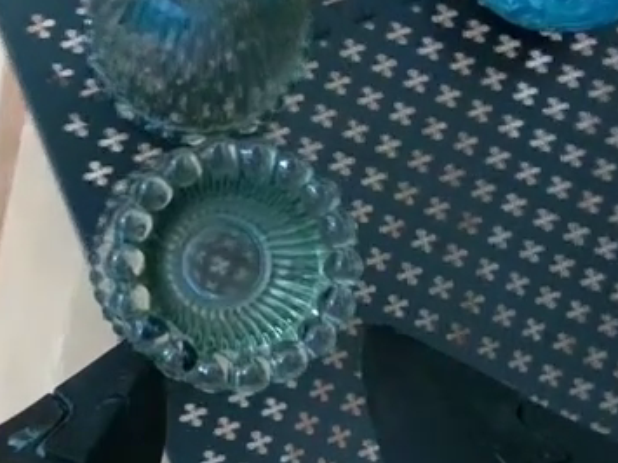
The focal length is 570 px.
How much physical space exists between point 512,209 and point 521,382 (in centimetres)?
4.7

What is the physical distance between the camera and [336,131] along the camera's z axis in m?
0.158

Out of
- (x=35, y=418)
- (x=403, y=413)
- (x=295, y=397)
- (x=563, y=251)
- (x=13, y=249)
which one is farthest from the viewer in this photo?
(x=13, y=249)

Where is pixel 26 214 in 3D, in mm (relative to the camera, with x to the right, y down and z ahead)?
(-140, -9, 263)

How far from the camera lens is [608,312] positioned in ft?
0.548

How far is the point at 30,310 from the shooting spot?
263 mm

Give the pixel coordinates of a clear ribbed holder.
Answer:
(225,265)

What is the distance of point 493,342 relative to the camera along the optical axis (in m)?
0.160

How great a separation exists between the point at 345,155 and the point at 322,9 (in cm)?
4.0

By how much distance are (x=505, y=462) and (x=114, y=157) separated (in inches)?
4.52

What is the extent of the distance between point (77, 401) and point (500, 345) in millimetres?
122

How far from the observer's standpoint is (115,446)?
0.213 feet

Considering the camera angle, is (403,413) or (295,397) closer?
(403,413)

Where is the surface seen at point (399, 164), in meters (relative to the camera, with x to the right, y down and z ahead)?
(0.023, -0.018, 0.159)

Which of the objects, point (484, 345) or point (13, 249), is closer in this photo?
point (484, 345)

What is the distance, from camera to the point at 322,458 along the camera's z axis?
14.6 cm

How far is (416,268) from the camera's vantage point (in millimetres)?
157

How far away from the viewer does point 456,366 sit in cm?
8.8
